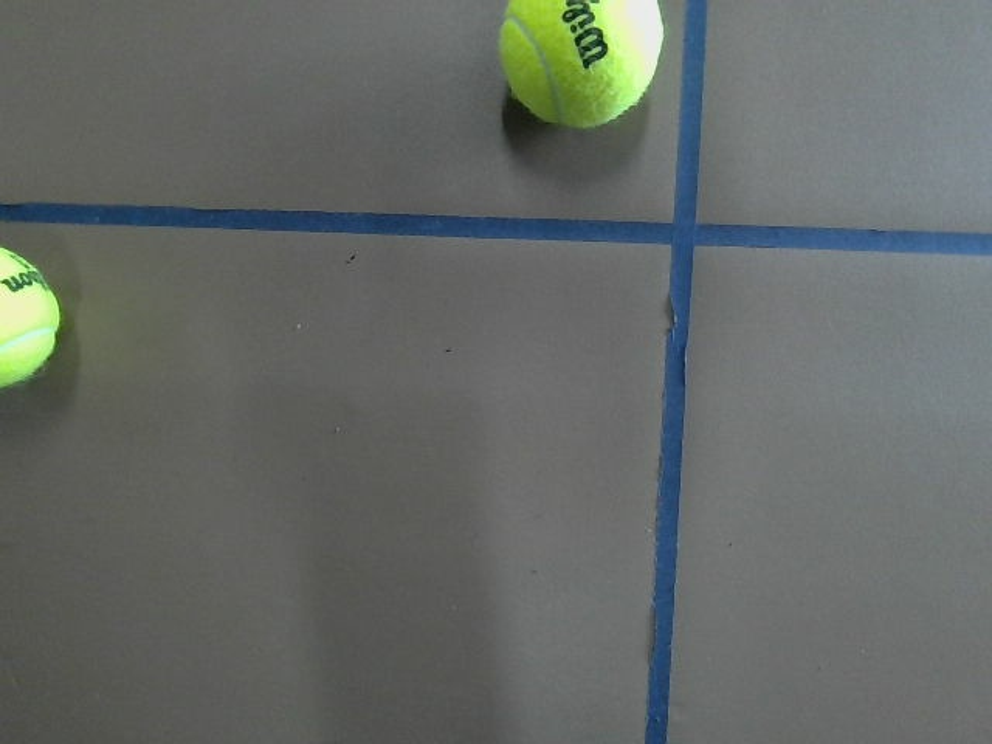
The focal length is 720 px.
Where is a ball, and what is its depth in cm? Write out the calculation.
Location: (580, 58)
Opposite edges: (502, 64), (656, 64)
Size in the image = 656 − 502 = 154 px
Physical size ≈ 6.3 cm
Depth = focal length × physical size ÷ size in the image = 720 × 6.3 ÷ 154 = 29.5 cm
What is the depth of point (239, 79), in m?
0.350
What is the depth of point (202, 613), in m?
0.360
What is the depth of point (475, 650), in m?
0.352
